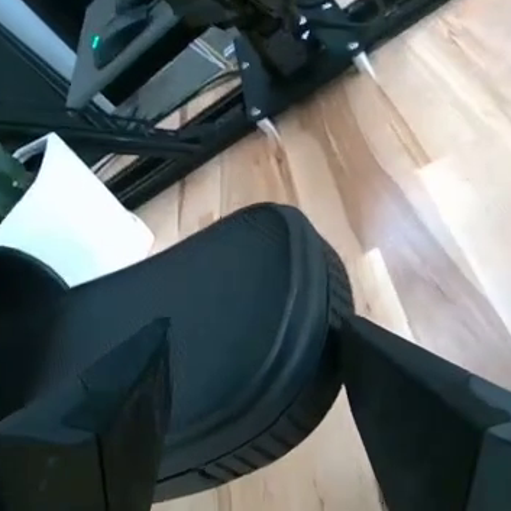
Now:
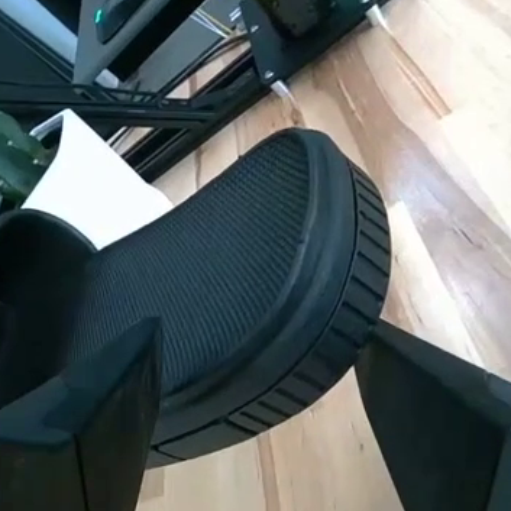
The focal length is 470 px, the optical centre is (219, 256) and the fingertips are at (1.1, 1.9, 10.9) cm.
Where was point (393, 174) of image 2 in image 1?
[370, 220]
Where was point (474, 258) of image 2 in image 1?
[445, 313]
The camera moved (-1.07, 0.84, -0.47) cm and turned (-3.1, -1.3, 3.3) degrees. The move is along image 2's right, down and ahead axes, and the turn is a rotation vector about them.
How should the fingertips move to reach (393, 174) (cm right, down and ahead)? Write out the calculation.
Same point in image 1: (370, 220)
Lens distortion: small
Without the rotation = (370, 220) rotated by (3.1, 1.3, -3.3) degrees = (380, 185)
Disparity in x = 380 - 393 = -13 px
Pixels from centre = 380 - 219 = 161 px
Depth = (focal length · move right - pixels from centre · move ahead) / disparity = (470 · (-1.07) - 161 · (-0.47)) / (-13) = (-502.9 - (-75.67)) / (-13) = -427.23 / (-13) = 32.9 cm
Right of the camera = (x - centre x) · depth / focal length = (393 - 219) · 32.9 / 470 = 12.2 cm
Down from the camera = (y - centre y) · depth / focal length = (174 - 256) · 32.9 / 470 = -5.7 cm
From the fingertips = (right, down, depth) - fingertips = (12.2, -5.7, 32.9) - (1.1, 1.9, 10.9) = (11.1, -7.6, 22.0) cm
If I closed now, would that point be between the fingertips? no
